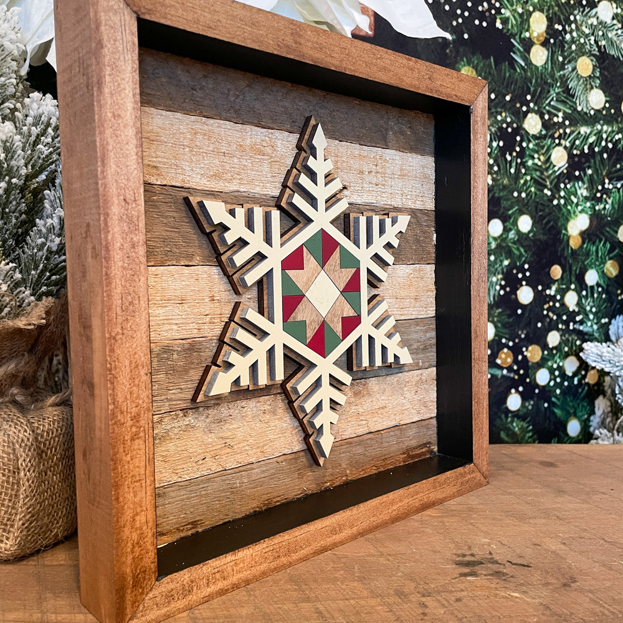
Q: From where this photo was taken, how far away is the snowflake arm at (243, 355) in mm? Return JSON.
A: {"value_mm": 564}
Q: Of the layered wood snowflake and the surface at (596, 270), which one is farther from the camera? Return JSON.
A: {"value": "surface at (596, 270)"}
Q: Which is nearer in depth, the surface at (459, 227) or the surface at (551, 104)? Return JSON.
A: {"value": "surface at (459, 227)"}
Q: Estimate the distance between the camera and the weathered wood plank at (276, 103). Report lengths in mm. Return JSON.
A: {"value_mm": 583}
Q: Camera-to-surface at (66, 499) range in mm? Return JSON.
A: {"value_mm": 554}
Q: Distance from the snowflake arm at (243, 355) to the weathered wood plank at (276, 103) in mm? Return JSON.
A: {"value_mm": 162}
